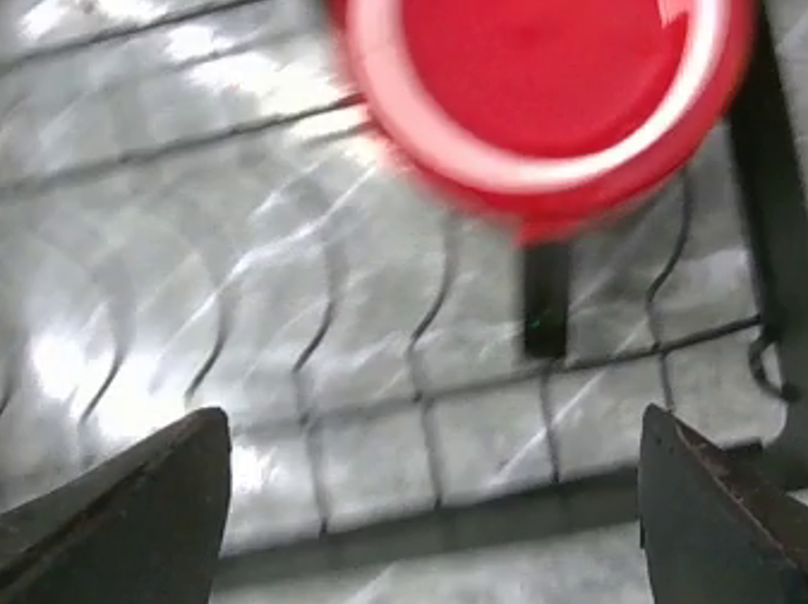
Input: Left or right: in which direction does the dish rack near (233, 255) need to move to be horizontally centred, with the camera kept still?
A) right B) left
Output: A) right
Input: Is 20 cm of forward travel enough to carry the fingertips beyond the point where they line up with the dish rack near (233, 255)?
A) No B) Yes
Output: B) Yes
